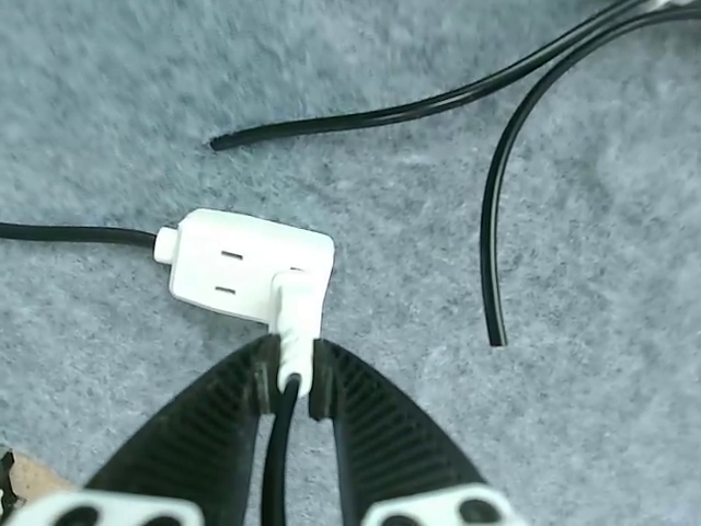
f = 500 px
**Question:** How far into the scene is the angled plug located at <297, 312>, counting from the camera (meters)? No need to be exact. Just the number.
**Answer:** 0.14

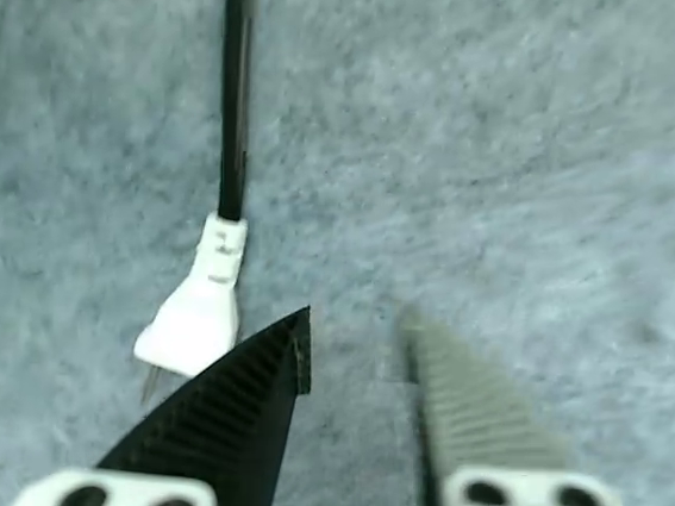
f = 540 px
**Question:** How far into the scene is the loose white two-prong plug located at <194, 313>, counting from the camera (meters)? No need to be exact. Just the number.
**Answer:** 0.13

